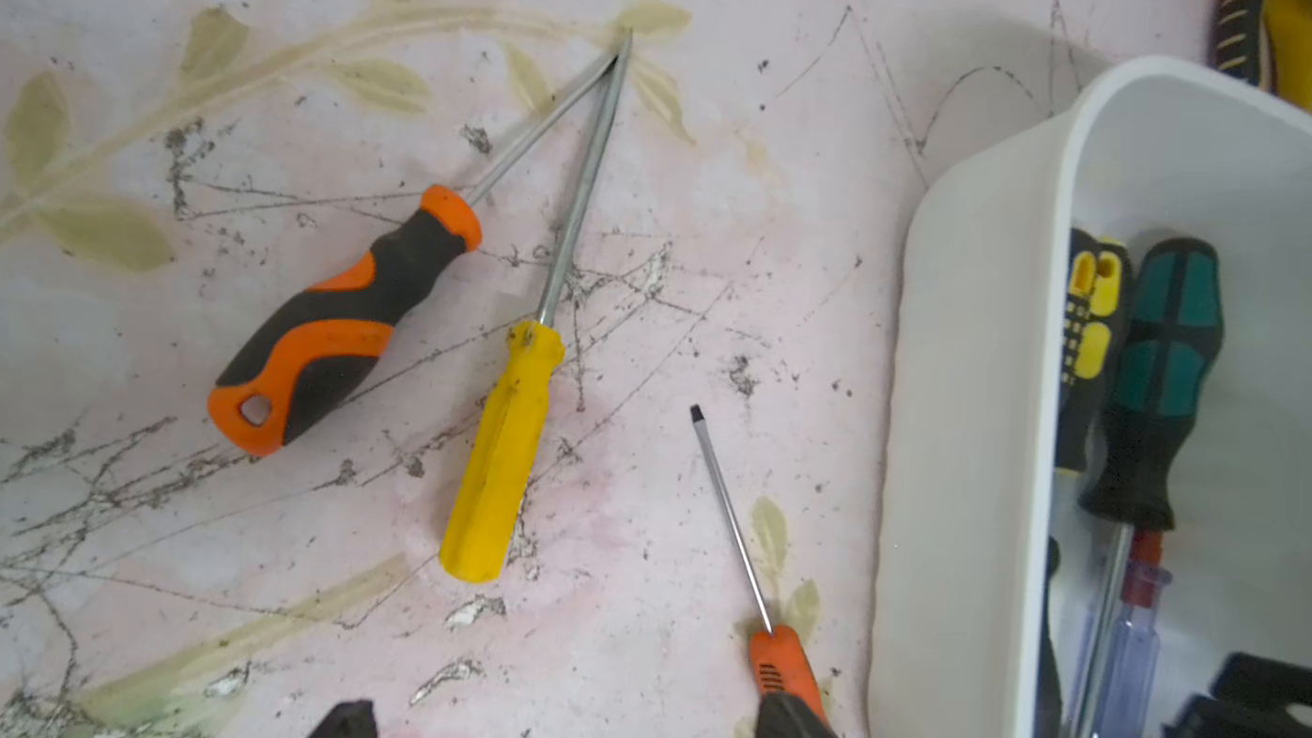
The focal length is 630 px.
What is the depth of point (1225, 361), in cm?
25.4
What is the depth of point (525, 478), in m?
0.17
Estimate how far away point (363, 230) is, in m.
0.18
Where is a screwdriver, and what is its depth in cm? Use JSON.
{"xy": [318, 342], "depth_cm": 14.9}
